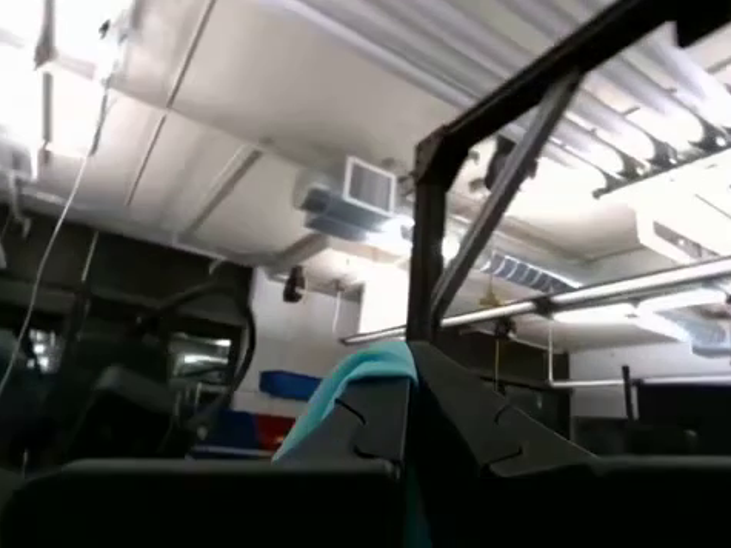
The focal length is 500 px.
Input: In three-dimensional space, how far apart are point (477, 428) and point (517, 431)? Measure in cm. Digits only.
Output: 0.5
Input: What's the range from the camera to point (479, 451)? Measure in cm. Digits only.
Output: 6.2
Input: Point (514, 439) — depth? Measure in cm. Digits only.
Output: 6.3
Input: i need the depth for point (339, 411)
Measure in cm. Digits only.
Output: 7.1
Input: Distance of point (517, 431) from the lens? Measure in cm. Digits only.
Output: 6.5
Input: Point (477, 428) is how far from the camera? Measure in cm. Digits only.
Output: 6.6
